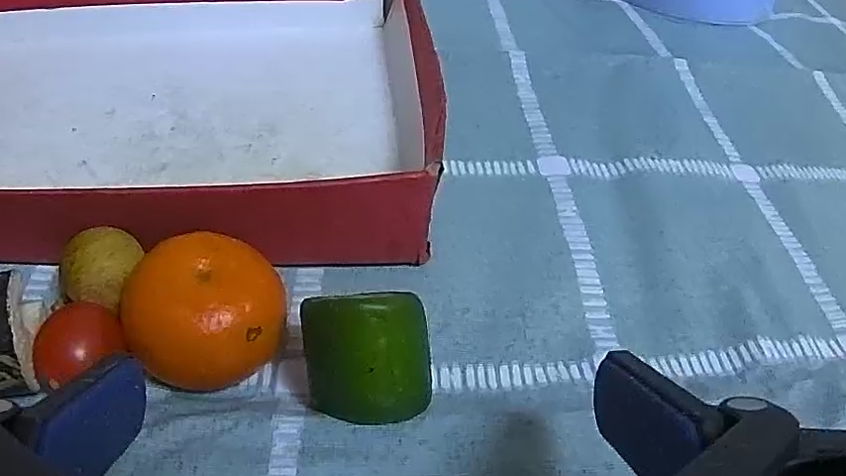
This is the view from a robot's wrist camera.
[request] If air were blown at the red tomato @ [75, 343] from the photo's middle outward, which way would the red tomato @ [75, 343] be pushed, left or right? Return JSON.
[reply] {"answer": "left"}
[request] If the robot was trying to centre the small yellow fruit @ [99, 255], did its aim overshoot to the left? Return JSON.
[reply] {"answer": "no"}
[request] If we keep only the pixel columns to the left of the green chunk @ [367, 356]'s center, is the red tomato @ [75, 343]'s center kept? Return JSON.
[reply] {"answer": "yes"}
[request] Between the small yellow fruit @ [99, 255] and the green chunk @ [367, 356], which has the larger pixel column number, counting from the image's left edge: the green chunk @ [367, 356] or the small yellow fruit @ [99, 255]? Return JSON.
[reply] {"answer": "the green chunk"}
